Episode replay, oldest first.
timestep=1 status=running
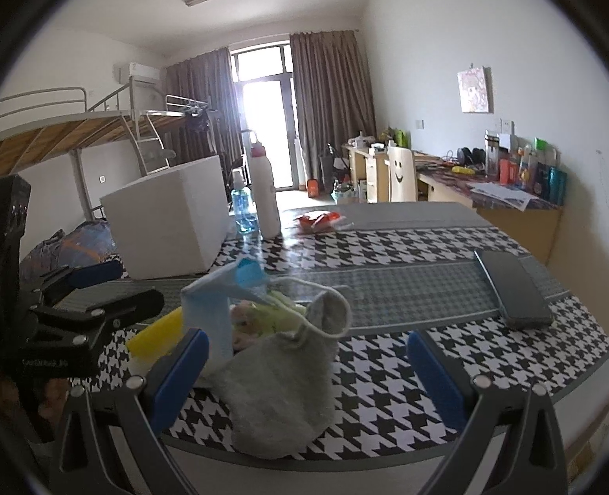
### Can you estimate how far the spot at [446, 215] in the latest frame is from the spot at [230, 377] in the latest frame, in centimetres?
About 51.1 cm apart.

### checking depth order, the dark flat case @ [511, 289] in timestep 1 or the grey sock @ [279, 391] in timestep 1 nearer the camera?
Pretty sure it's the grey sock.

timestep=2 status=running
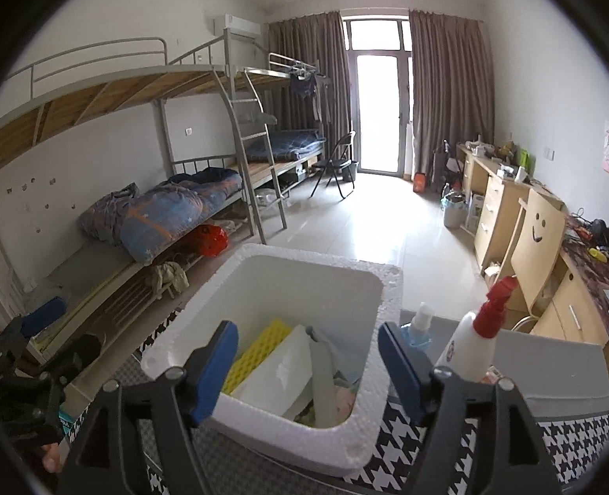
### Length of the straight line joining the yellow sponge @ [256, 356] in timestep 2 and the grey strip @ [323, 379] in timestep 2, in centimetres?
Looks like 7.6 cm.

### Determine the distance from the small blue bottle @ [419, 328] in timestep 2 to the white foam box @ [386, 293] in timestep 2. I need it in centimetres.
Estimated: 7.5 cm.

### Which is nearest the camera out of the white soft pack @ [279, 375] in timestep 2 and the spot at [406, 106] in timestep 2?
The closer one is the white soft pack @ [279, 375] in timestep 2.

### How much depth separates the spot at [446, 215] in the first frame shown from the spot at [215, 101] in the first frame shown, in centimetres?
Estimated 269.4 cm.

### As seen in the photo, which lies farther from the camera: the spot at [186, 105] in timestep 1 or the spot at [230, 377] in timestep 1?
The spot at [186, 105] in timestep 1.

